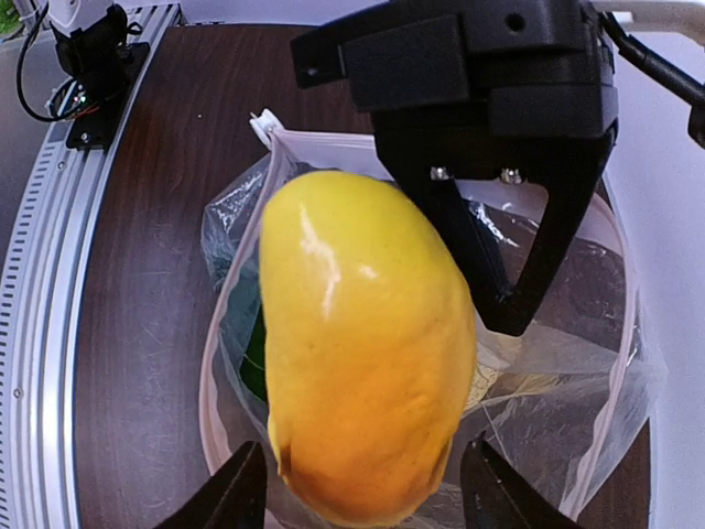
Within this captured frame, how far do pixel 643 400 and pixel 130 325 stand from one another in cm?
64.1

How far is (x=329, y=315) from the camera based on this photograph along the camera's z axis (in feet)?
0.263

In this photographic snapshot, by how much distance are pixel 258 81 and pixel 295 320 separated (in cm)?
45.8

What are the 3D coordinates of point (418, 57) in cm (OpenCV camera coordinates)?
(1.1, -3.6, 5.9)

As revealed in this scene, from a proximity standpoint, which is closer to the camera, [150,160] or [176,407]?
[176,407]

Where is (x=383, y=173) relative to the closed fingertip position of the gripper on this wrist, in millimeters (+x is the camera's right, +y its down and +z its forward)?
(8, -86, 39)

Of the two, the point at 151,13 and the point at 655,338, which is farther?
the point at 151,13

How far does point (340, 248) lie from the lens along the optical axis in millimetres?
81

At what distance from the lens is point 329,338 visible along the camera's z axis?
8.1 cm

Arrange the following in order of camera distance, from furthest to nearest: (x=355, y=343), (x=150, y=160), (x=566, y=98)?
(x=150, y=160) > (x=355, y=343) > (x=566, y=98)

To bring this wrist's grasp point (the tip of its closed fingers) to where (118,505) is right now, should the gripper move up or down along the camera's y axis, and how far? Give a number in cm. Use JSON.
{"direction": "down", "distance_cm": 18.0}

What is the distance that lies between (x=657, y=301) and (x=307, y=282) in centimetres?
57.0

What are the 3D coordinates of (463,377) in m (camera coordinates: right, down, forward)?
(0.029, 0.032, 0.097)

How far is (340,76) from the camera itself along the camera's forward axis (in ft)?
0.237

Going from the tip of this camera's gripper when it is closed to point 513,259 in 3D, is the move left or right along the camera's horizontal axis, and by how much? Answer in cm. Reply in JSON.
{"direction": "right", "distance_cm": 5.2}

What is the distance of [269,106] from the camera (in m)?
0.433

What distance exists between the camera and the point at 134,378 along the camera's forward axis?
30.3 centimetres

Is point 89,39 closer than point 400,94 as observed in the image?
No

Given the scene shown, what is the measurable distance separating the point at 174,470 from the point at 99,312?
173mm

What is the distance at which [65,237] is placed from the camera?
330 millimetres

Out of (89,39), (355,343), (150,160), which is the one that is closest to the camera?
(355,343)

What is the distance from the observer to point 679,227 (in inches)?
15.37

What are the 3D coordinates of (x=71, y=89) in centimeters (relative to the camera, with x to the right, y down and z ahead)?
(-42.4, -25.4, 39.7)

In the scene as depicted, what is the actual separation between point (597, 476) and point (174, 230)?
0.573 metres

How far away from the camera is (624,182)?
19.40 inches

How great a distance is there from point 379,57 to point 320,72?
17 millimetres

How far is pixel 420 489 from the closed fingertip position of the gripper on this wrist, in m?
0.020
